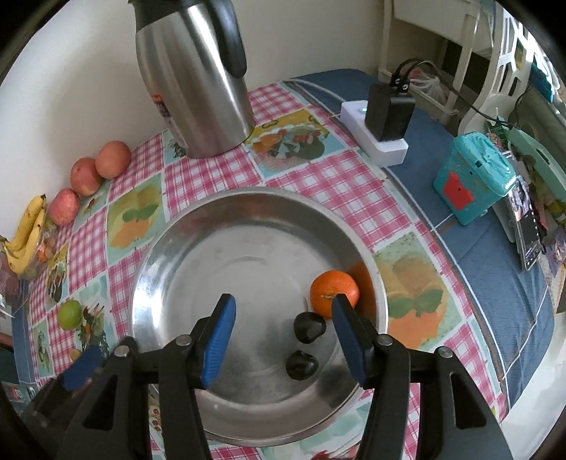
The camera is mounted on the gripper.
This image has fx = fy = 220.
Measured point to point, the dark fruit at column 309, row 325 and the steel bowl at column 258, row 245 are 3.7 in apart.
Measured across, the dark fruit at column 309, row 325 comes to 1.0 in.
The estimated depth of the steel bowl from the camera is 8.5 in.
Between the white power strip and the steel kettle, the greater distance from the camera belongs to the white power strip.
